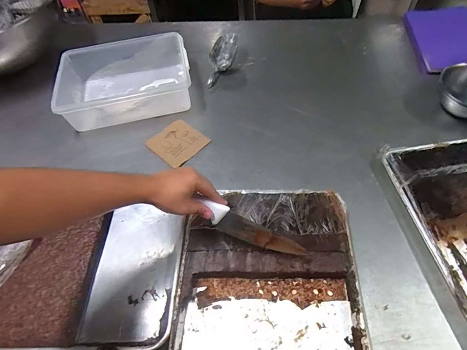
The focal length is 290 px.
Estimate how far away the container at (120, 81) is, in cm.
84.6
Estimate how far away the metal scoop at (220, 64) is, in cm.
93.1
